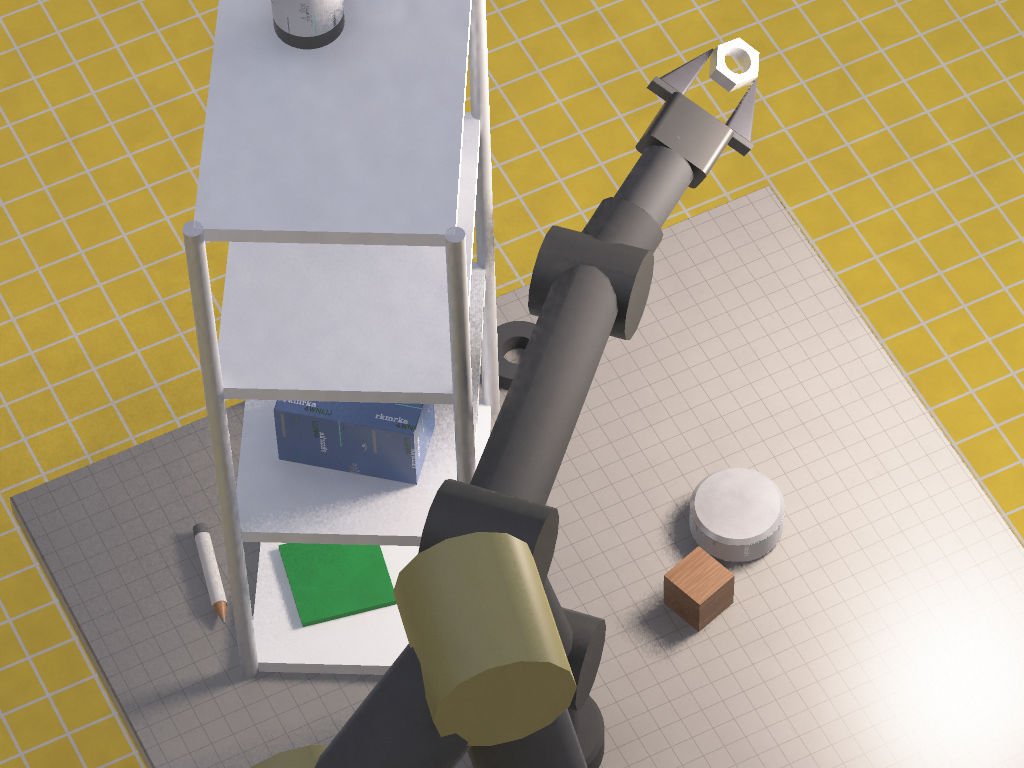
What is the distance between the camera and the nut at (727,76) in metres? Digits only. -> 3.57
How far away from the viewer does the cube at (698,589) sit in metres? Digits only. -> 3.62
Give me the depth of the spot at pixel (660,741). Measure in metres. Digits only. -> 3.58
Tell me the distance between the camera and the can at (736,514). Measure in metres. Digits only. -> 3.67
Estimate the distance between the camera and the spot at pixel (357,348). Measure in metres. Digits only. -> 3.31
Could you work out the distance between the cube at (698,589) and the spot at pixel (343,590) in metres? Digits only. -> 0.32
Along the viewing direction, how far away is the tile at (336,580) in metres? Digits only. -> 3.66
